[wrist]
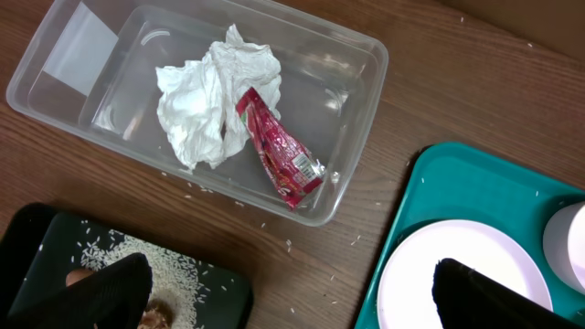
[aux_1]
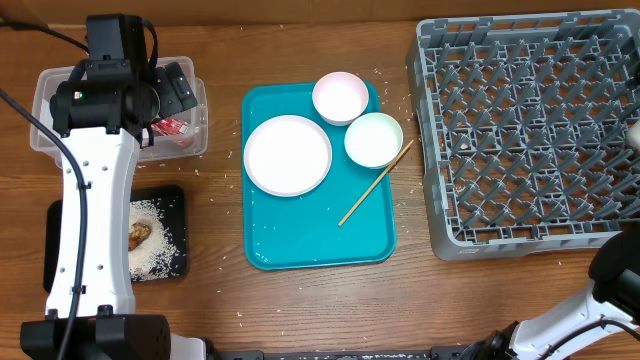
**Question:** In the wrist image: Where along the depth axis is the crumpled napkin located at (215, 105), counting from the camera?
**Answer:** 0.347 m

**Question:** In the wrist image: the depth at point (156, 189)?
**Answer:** 0.360 m

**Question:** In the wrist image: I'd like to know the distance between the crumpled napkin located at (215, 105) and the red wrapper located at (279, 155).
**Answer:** 0.097 m

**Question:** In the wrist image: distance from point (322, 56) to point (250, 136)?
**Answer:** 0.129 m

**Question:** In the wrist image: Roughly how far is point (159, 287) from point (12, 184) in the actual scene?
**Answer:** 0.226 m

